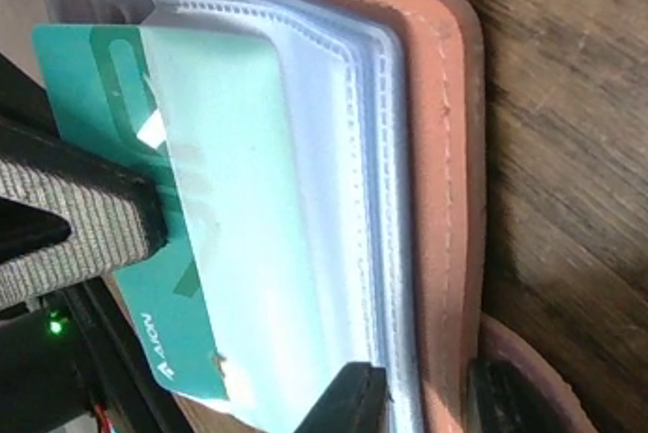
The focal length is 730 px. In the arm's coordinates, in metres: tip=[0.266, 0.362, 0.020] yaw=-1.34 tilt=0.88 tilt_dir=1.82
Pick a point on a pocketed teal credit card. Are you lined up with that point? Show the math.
Pocketed teal credit card: at (94, 64)
Where the gripper would land if it went straight down: (443, 396)
Offset right in the picture: about -0.074 m
Offset up in the picture: about 0.030 m
Picture right, in the arm's axes = (cos(yaw), sin(yaw)) = (cos(-1.34), sin(-1.34)) = (0.229, -0.973)
Picture up, in the arm's axes = (-sin(yaw), cos(yaw)) = (0.973, 0.229)
Move = offset right * picture right + offset up * picture up = -0.074 * (0.229, -0.973) + 0.030 * (0.973, 0.229) = (0.012, 0.079) m
Target = tip + move = (0.266, 0.362) + (0.012, 0.079) = (0.278, 0.441) m
Length of the move = sqrt(0.012^2 + 0.079^2) = 0.080 m
Lined up (within 0.02 m)? 0.080 >= 0.02, so no
